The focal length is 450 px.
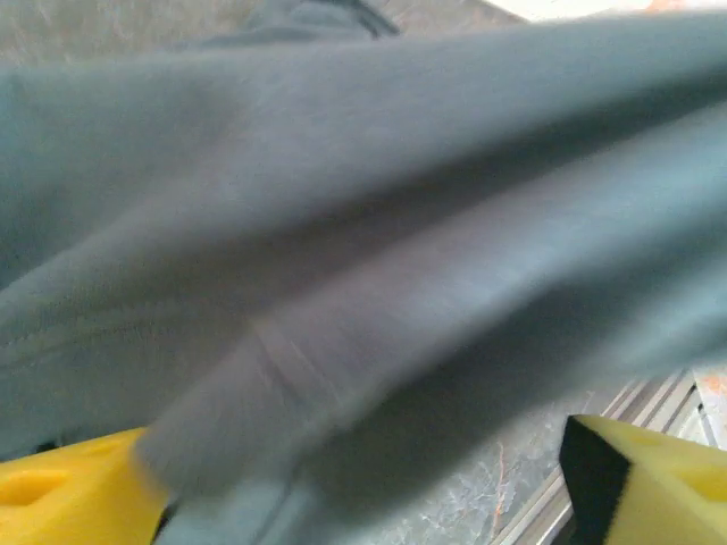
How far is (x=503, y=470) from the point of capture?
36.2 centimetres

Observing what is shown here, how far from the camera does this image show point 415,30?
397 mm

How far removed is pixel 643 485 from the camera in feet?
0.217

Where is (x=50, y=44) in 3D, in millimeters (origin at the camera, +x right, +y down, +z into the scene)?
(-153, -114, 220)

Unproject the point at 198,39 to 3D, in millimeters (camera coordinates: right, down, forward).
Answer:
(-97, -142, 269)

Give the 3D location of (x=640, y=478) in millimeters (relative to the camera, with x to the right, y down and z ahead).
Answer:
(43, 31, 67)

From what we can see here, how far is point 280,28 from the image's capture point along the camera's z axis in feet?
0.993

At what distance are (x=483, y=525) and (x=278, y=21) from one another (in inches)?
15.64

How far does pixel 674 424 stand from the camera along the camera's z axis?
0.566 metres

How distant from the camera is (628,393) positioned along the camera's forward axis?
20.43 inches

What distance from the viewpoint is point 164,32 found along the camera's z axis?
257 millimetres

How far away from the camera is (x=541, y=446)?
0.396 metres

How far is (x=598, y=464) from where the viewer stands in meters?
0.077
